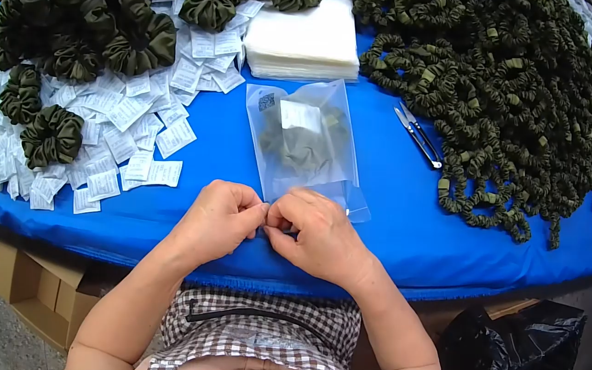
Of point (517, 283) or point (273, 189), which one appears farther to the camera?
point (517, 283)

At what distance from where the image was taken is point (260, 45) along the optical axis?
1.067 ft

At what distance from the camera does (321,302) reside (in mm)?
502

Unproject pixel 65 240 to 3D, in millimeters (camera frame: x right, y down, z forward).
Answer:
(-327, 80, 301)

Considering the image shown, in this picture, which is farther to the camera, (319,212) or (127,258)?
(127,258)

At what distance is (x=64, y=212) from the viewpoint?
0.292 metres

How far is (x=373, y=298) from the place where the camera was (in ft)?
0.875

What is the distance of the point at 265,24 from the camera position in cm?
33.5

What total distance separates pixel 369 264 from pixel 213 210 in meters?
0.161

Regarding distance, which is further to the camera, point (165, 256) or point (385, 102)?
point (385, 102)

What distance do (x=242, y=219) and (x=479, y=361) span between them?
0.498 m

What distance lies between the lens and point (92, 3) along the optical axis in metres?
0.206

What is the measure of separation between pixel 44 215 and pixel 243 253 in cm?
30.3

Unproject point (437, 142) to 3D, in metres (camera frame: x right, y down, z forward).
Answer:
(0.200, -0.059, 0.362)

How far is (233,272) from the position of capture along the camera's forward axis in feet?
1.046

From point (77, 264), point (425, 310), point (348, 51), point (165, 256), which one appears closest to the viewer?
point (165, 256)

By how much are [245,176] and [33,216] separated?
13.19 inches

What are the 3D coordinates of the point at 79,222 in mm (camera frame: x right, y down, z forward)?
(-284, 49, 292)

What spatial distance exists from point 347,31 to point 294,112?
6.38 inches

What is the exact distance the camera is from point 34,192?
0.276 metres

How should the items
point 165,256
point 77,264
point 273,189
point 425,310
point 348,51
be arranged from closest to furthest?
point 165,256
point 273,189
point 348,51
point 425,310
point 77,264

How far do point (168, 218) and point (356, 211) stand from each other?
0.220 m

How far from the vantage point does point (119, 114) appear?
28.5 centimetres
